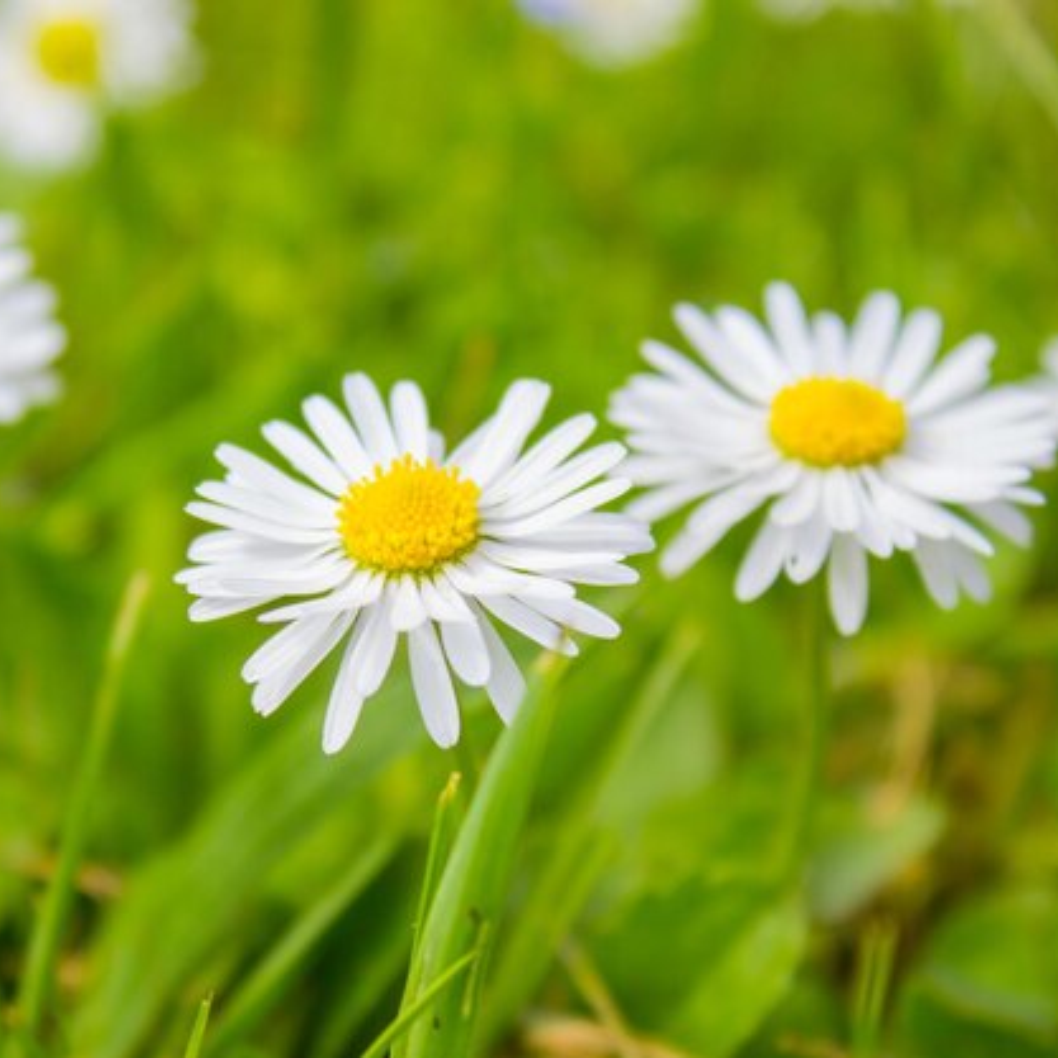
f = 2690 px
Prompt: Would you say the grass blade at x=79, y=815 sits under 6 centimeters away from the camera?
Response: No

